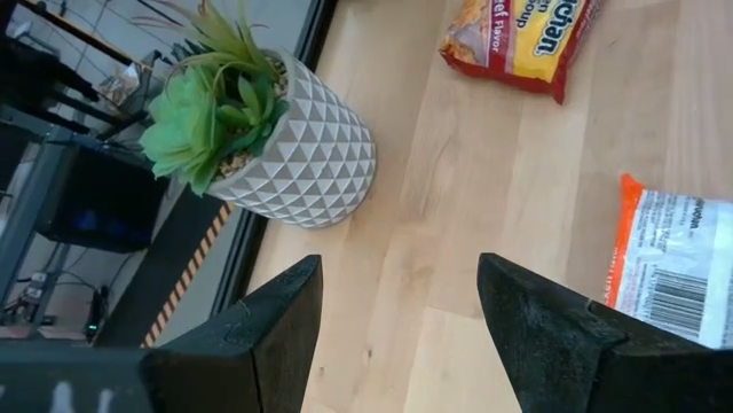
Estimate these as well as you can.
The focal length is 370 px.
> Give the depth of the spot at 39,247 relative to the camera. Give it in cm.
approx. 224.5 centimetres
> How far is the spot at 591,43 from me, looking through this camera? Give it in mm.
approx. 282 millimetres
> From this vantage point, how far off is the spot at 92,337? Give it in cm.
approx. 217.2 centimetres
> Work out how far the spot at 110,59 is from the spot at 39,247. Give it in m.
approx. 1.461 metres
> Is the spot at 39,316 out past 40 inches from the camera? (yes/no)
yes
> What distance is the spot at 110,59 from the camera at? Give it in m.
approx. 2.767 metres
